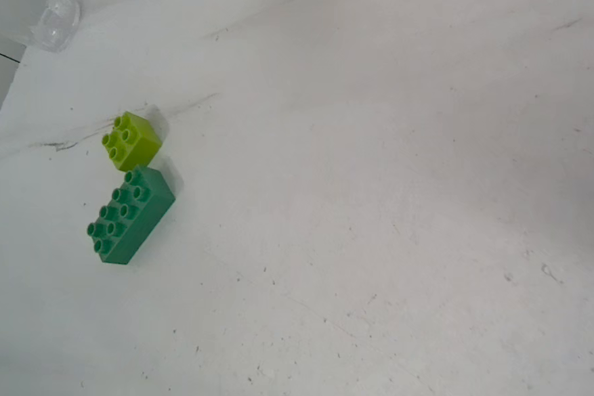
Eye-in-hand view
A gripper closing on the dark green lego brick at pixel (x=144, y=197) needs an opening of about 3.6 centimeters.
